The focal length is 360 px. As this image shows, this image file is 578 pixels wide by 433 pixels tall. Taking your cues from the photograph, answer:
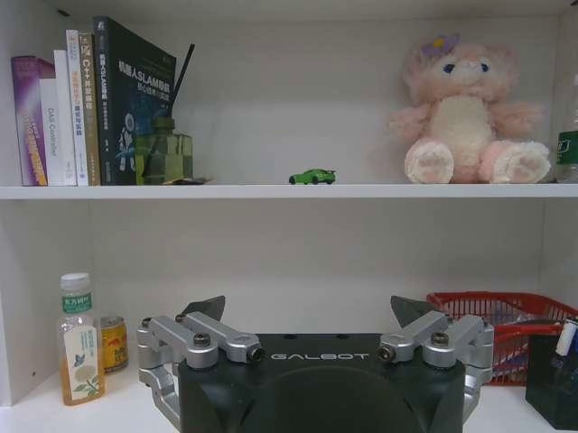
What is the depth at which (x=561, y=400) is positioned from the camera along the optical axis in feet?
1.62

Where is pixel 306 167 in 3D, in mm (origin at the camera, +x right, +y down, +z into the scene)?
(33, -112, 731)

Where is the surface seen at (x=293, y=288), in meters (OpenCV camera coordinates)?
(0.006, 0.144, 0.763)

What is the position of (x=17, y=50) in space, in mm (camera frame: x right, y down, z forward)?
(-438, -274, 565)

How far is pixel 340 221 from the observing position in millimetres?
744

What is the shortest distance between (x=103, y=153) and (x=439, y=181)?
524 millimetres

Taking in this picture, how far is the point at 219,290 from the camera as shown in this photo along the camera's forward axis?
2.521 feet

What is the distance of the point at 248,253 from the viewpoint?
0.76 m

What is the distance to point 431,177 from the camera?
1.752 feet

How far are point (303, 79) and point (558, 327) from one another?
0.62 m

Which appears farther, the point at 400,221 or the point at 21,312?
the point at 400,221

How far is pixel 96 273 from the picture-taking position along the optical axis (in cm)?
77.4

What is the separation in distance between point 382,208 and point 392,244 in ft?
0.26

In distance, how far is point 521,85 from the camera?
69.7 cm

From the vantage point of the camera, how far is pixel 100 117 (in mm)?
551

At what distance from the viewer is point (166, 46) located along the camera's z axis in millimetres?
713

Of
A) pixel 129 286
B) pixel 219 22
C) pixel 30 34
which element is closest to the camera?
pixel 30 34

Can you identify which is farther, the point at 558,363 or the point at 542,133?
the point at 542,133

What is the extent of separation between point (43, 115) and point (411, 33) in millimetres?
677

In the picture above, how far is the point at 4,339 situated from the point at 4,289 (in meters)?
0.08

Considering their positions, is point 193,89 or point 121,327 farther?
point 193,89

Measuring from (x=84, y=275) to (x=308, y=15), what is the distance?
24.09 inches

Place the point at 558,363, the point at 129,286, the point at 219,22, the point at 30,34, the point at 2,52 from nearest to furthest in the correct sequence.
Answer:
the point at 558,363
the point at 2,52
the point at 30,34
the point at 219,22
the point at 129,286
